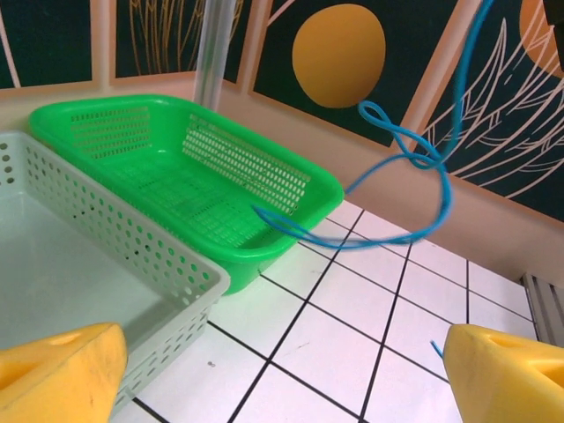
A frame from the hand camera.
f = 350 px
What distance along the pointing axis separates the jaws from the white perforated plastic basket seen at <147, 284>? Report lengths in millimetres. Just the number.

230

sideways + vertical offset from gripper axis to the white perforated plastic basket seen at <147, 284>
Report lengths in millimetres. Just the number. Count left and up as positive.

[+145, -161]

